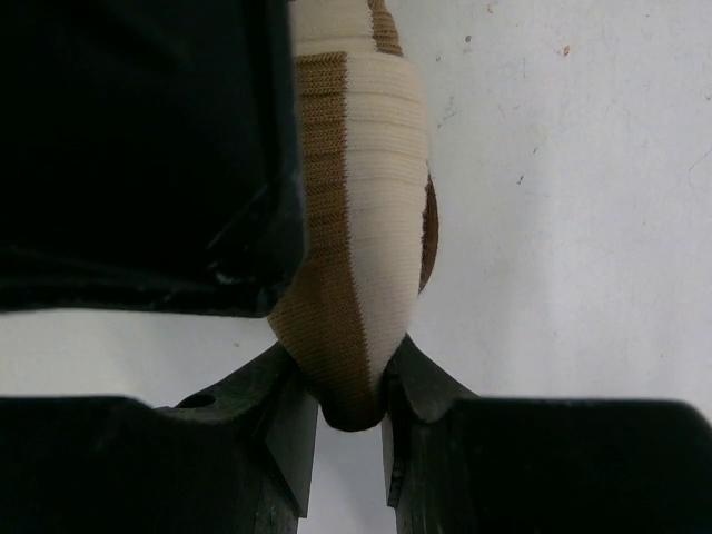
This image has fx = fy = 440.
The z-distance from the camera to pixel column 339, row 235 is 3.4 in.
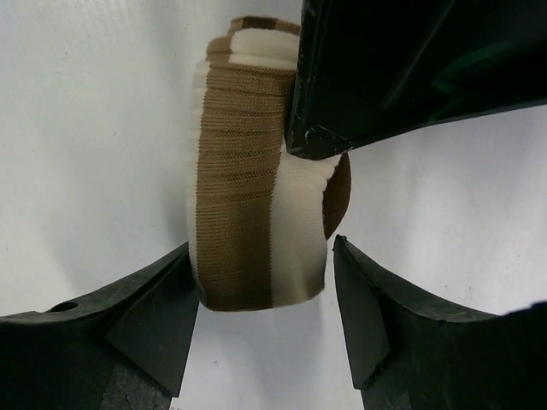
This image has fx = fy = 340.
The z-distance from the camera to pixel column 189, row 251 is 4.8 in.
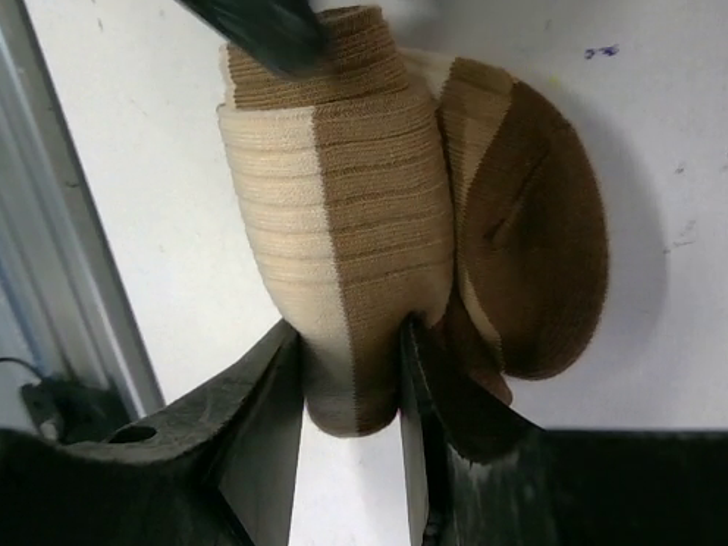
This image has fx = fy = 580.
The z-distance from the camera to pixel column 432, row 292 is 5.1 in.
